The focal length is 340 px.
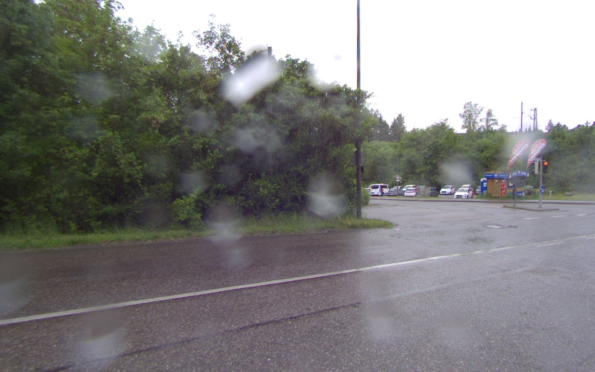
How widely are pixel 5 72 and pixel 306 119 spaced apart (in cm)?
889

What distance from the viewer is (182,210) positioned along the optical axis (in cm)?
912

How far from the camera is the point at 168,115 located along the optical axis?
9599mm

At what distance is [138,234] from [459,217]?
13358 millimetres

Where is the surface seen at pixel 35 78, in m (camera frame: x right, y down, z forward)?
(-7.79, -3.07, 9.92)

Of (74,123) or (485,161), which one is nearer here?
(74,123)

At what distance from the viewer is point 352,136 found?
12270 mm

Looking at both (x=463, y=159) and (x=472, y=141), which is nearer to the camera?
(x=463, y=159)

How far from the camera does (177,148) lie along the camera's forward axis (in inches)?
452

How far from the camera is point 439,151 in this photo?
209ft

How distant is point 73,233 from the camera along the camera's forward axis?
8449mm

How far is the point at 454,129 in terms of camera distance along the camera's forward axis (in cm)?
7388

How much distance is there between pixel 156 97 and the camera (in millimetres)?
9184

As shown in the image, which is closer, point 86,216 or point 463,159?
point 86,216

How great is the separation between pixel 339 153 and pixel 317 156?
4.50 ft

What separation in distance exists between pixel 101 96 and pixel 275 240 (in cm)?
679

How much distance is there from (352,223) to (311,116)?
376cm

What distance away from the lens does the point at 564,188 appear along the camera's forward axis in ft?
171

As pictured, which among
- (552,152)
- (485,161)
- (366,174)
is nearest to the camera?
(552,152)

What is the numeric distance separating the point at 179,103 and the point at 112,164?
8.42 ft

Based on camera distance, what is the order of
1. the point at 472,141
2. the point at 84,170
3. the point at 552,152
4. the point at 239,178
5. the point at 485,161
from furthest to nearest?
the point at 472,141 → the point at 485,161 → the point at 552,152 → the point at 239,178 → the point at 84,170

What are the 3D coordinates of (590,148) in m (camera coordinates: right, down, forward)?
(46.34, -5.61, 54.54)

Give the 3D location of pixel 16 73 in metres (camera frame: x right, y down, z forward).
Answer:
(-7.29, -2.79, 8.62)
